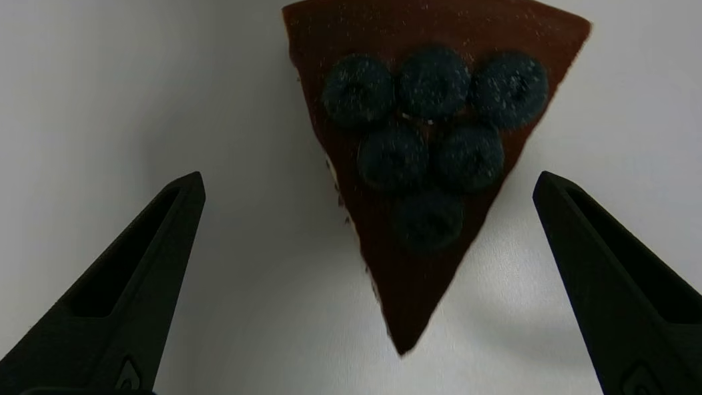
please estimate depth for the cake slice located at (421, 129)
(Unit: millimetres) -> ~104 millimetres
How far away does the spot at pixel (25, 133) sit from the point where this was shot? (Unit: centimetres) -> ~15.2 centimetres
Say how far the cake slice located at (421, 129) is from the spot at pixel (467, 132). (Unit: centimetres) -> ~1.1 centimetres
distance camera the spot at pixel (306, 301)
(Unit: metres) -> ~0.161 metres
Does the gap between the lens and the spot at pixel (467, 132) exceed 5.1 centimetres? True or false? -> true
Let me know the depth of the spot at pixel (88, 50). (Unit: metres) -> ~0.149 metres
